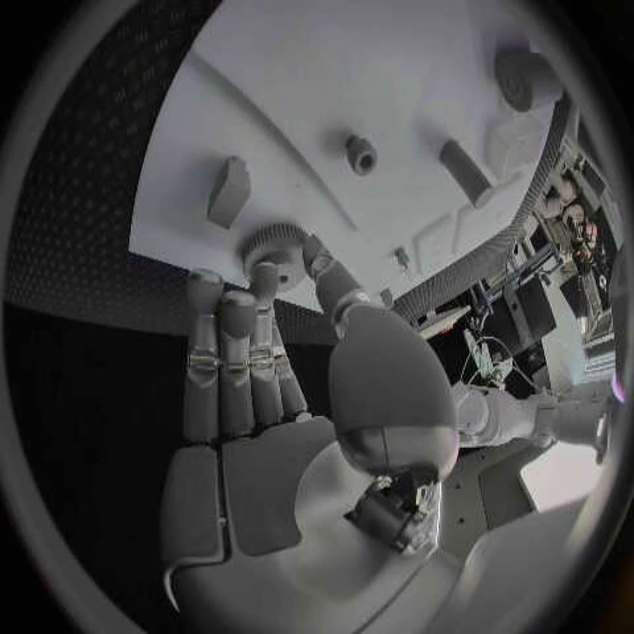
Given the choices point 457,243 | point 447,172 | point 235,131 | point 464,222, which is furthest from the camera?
point 457,243

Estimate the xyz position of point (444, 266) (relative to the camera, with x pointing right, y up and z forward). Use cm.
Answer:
(24.6, 7.5, 27.3)

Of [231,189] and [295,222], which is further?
[295,222]

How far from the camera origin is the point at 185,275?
0.437 ft

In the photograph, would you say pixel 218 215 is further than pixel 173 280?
No

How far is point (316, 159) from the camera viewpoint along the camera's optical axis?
0.244 feet

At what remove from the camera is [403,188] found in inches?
4.07

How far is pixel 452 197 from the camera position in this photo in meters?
0.12

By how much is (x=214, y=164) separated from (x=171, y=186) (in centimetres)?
2.7

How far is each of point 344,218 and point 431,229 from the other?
0.11 metres

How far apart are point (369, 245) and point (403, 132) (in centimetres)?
10.3

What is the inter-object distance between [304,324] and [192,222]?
9.34 inches

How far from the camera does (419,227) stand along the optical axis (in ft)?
0.53

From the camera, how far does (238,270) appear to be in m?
0.14

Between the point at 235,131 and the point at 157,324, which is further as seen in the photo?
the point at 157,324

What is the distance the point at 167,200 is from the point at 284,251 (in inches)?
3.28

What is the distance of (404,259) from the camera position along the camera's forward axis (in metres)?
0.18

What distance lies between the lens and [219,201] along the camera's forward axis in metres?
0.06

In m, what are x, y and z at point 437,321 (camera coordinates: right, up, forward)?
(0.916, -0.031, 1.107)

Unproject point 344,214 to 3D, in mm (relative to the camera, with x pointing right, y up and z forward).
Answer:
(24, 62, 127)

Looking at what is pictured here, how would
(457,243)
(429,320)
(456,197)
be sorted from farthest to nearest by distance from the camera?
(429,320), (457,243), (456,197)

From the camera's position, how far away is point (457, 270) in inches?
12.82
